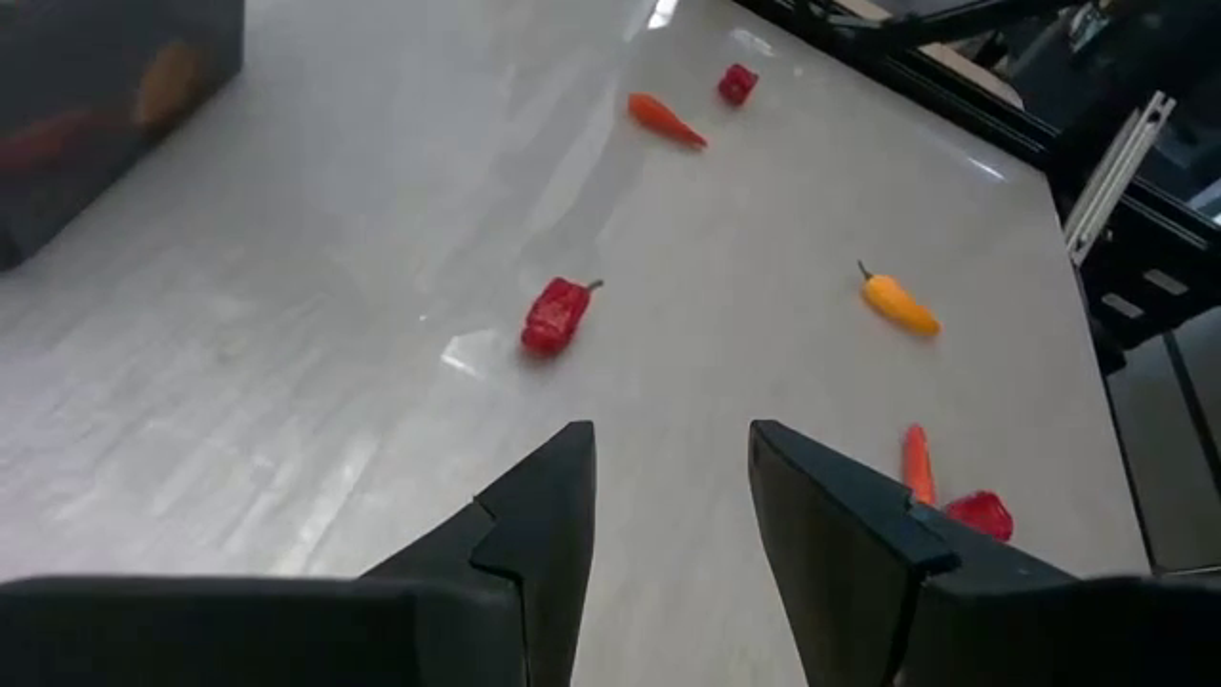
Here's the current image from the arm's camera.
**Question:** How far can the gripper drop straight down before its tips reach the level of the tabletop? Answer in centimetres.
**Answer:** about 14.1 cm

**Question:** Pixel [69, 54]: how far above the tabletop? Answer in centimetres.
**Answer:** about 6.5 cm

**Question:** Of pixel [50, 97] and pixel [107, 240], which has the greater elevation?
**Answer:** pixel [50, 97]

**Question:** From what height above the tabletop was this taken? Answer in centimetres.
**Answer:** about 23.3 cm

